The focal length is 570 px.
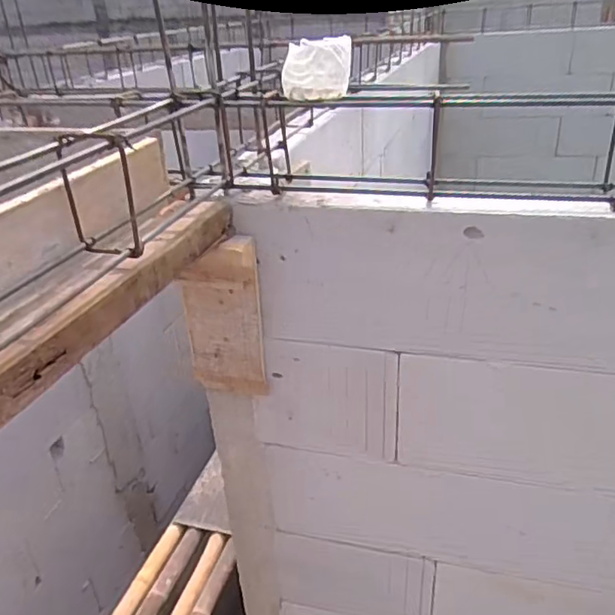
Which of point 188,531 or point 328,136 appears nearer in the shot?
point 328,136

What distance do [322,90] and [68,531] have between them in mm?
1904

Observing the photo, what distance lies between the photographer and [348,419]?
84.3 centimetres

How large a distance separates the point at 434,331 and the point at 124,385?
5.578 ft

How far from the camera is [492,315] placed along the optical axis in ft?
2.282

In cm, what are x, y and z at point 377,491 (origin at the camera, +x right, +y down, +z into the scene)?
(11.4, 30.1, 92.4)

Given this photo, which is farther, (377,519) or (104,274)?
(377,519)

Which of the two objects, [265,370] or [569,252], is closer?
[569,252]

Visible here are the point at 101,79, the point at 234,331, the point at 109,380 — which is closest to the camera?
the point at 234,331

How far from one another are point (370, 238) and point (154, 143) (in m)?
0.284

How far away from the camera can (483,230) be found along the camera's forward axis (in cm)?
65.9

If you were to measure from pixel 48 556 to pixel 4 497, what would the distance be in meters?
0.344

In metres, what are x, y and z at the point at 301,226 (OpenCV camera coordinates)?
(-0.008, -0.102, 0.714)

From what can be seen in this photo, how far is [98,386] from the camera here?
2.014m

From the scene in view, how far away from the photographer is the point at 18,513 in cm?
175.8

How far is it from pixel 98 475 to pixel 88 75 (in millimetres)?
1408

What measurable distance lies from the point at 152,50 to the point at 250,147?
148.3 cm

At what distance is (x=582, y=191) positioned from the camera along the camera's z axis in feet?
2.219

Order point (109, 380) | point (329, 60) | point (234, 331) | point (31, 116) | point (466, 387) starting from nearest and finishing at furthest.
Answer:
point (329, 60) < point (234, 331) < point (466, 387) < point (31, 116) < point (109, 380)

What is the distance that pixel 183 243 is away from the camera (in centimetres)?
62.2

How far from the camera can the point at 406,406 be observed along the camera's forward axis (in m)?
0.823

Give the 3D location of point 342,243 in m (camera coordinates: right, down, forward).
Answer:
(0.044, -0.080, 0.713)

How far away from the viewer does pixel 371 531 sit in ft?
3.159
